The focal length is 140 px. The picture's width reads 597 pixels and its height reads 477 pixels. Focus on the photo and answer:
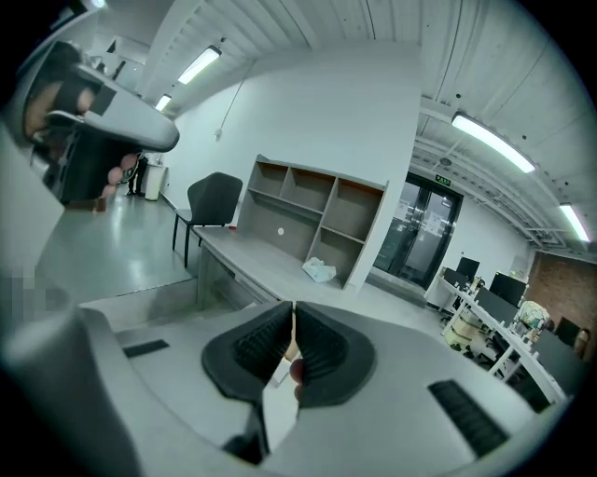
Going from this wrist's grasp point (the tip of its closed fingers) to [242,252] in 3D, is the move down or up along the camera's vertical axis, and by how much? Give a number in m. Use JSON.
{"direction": "down", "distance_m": 0.045}

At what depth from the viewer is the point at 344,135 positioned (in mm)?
769

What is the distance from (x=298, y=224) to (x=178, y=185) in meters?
2.496

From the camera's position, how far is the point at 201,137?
63.32 inches

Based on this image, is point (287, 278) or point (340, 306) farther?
point (287, 278)

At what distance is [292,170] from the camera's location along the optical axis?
2.776ft

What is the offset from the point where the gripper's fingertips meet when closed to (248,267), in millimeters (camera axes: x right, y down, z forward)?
(-215, 98, 510)

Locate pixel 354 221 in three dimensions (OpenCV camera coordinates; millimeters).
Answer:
(334, -81, 785)

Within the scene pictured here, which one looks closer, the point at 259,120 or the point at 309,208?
the point at 309,208

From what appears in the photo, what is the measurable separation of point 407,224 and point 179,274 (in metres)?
3.832

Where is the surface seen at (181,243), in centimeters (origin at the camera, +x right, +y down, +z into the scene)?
(-128.0, 9.6, 129.8)

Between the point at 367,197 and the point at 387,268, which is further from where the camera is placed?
the point at 387,268

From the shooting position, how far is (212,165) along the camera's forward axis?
1.449 m

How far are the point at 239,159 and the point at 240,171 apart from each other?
13.8cm

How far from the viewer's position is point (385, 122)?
644mm

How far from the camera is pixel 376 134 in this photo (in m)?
0.681

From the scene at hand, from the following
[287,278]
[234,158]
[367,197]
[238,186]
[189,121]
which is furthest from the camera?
[189,121]

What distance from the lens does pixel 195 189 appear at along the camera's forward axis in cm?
81.1

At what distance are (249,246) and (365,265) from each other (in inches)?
28.04

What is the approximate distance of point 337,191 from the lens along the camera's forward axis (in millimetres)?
774

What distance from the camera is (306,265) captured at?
77.4cm

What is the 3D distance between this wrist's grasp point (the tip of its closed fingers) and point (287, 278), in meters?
0.566

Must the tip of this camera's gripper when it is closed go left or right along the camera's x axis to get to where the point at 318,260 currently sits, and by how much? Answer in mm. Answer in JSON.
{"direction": "right", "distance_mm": 127}

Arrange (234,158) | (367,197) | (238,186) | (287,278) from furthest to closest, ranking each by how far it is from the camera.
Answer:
(234,158) > (238,186) > (367,197) > (287,278)

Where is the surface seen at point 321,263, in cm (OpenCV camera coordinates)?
(13.7, 15.9, 77.4)

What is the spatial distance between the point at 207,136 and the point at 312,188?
184.7 centimetres

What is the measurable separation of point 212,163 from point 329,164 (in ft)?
4.762
